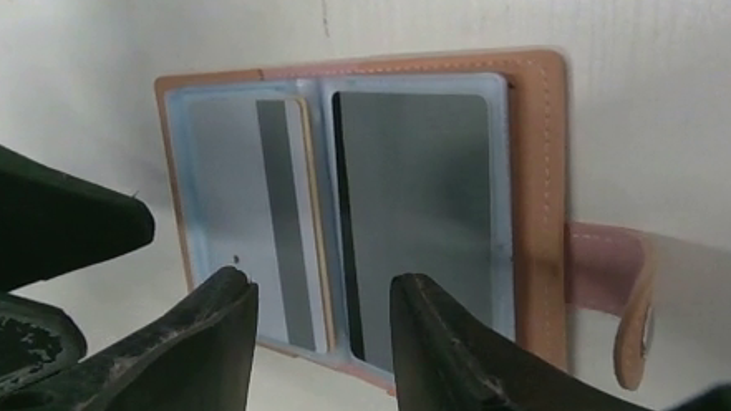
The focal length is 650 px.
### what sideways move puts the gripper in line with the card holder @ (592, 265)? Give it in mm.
64 to the right

